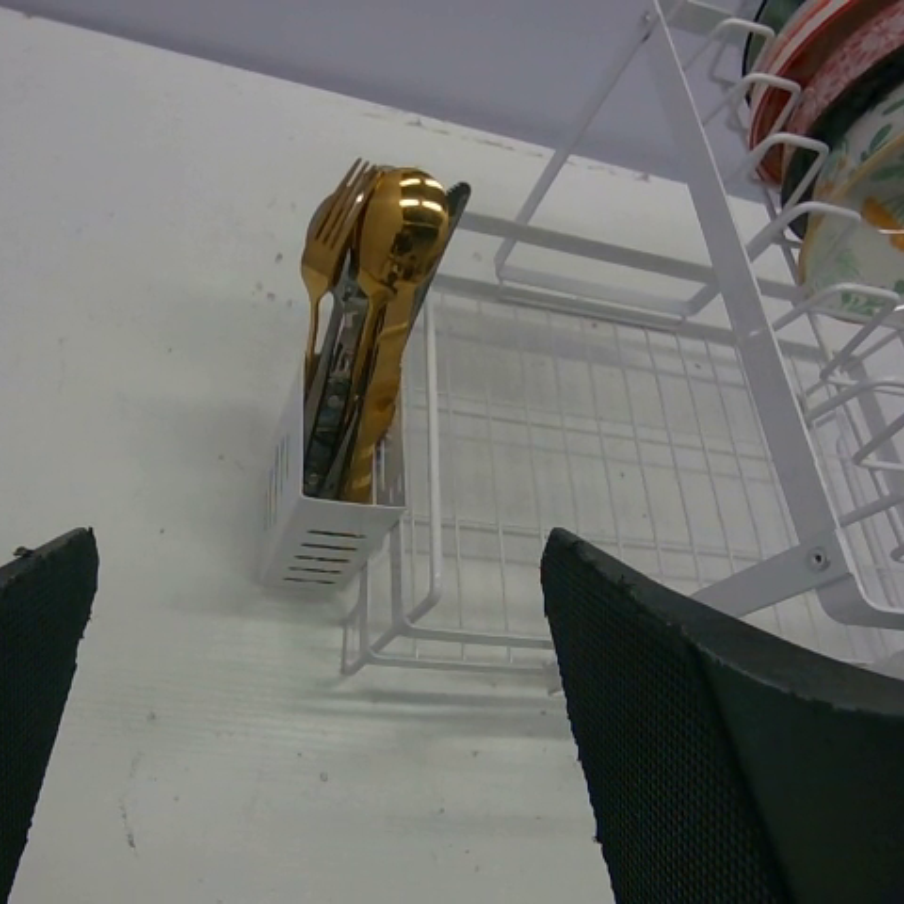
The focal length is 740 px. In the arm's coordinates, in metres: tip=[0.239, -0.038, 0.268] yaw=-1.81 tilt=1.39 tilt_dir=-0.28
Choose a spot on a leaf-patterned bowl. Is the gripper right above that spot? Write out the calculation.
Leaf-patterned bowl: pixel (893, 183)
Going straight down, the gripper lands at: (198, 771)
Gap right in the image: about 0.216 m
Gap up in the image: about 0.173 m
Image right, in the arm's axes = (cos(yaw), sin(yaw)) = (cos(-1.81), sin(-1.81)) = (-0.237, -0.972)
Image up, in the arm's axes = (-sin(yaw), cos(yaw)) = (0.972, -0.237)
Move = gap right * image right + gap up * image up = 0.216 * (-0.237, -0.972) + 0.173 * (0.972, -0.237) = (0.117, -0.251) m
New position = tip + move = (0.239, -0.038) + (0.117, -0.251) = (0.356, -0.289) m
Length of the move = sqrt(0.117^2 + (-0.251)^2) = 0.277 m
Lined up (within 0.02 m)? 0.277 >= 0.02, so no
